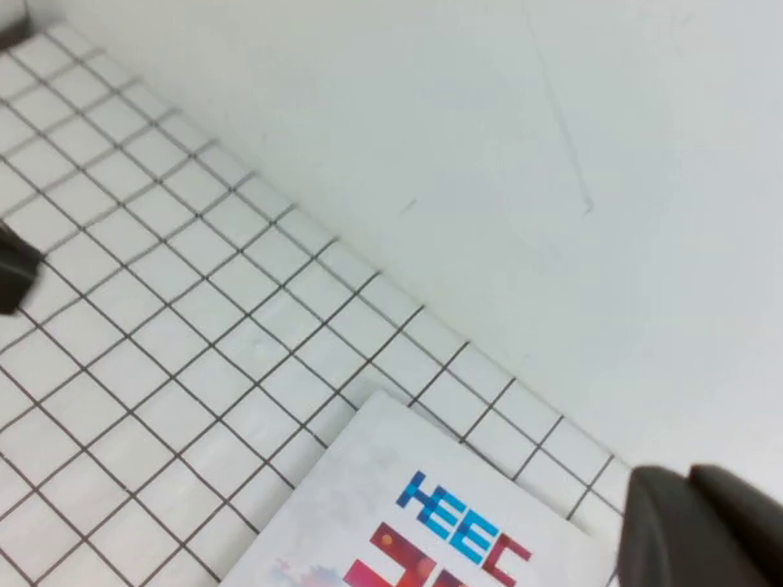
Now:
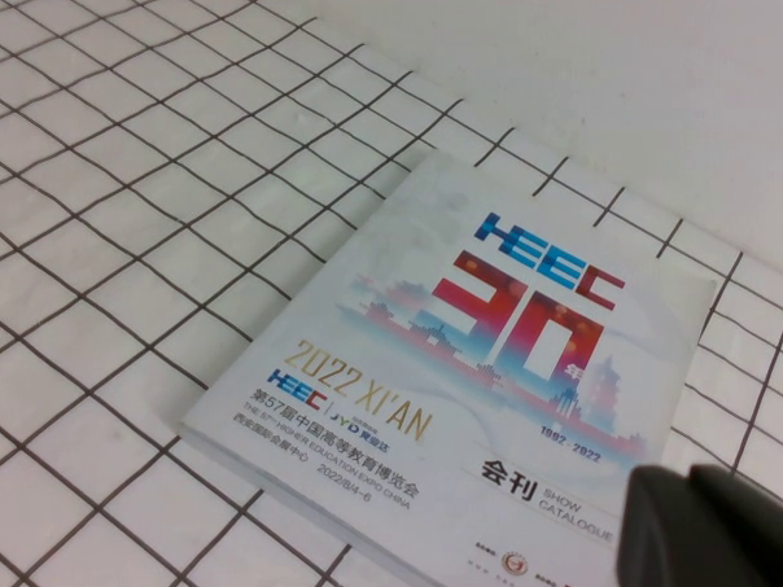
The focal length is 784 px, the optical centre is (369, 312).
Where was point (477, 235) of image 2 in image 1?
[399, 501]
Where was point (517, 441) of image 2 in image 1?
out of view
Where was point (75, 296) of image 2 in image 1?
[28, 585]
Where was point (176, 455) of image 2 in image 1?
out of view
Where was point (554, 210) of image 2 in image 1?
[481, 462]
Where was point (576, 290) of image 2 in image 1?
[482, 566]
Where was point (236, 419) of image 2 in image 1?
out of view
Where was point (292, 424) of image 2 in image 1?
out of view
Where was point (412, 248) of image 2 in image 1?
[335, 521]
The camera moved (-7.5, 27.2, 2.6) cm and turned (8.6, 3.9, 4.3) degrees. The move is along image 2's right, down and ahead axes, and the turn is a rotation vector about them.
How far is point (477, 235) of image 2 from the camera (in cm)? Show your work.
Same point in image 1: (399, 501)
Lens distortion: small
With the camera's turn undone = (399, 501) rotated by (-8.6, -3.9, -4.3) degrees = (365, 630)
Shift in y = 630 − 235 = 395 px
Pixels from centre = 630 − 312 = 318 px
Depth = (focal length × move down − pixels from centre × move ahead) ÷ shift = (784 × 27.2 − 318 × 2.6) ÷ 395 = (21324.8 − 826.8) ÷ 395 = 20498 ÷ 395 = 51.9 cm
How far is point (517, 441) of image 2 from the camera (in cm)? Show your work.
Same point in image 1: out of view, so can't triangulate
Depth ≈ 41.7 cm
